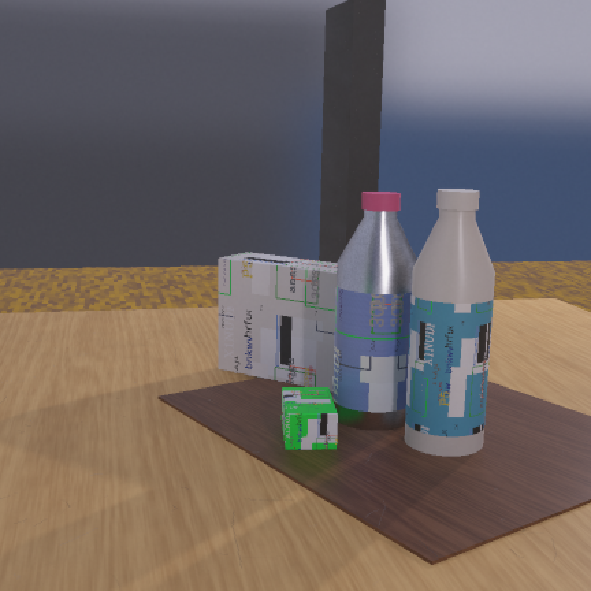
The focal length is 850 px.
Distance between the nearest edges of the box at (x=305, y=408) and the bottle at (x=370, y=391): 0.5 centimeters
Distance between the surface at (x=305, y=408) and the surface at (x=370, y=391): 5.9 centimeters
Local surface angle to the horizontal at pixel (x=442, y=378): 90 degrees
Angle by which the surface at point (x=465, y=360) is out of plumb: 0 degrees
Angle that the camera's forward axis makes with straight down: 78 degrees
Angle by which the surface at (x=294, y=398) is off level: 0 degrees
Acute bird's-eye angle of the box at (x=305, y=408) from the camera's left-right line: 86 degrees
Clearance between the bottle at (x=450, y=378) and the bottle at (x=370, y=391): 1.1 centimeters
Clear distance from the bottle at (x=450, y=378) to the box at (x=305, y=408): 5.4 centimeters
